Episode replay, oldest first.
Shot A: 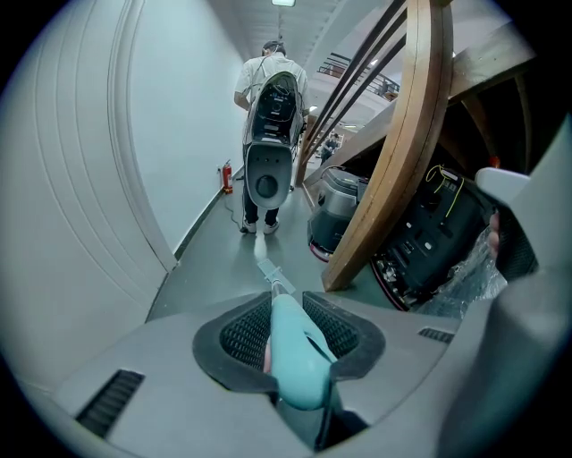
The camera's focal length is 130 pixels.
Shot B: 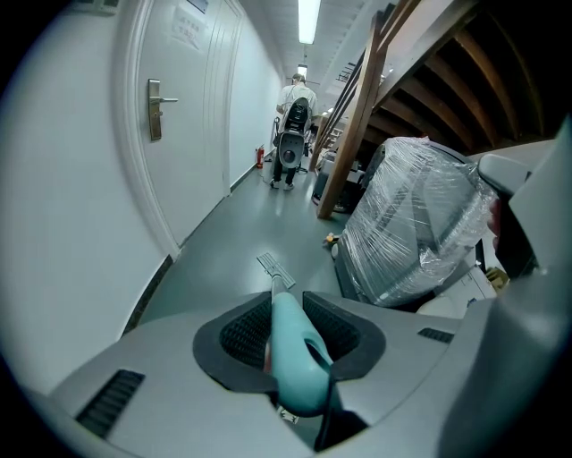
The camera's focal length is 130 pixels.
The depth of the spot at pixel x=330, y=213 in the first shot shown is 110.7 cm.
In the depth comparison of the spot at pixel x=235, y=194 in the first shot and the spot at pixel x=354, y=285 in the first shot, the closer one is the spot at pixel x=354, y=285 in the first shot.
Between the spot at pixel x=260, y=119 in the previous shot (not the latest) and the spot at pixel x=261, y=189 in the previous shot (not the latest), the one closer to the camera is the spot at pixel x=260, y=119 in the previous shot (not the latest).
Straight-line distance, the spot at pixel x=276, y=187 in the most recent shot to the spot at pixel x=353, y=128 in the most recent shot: 155.2 cm.
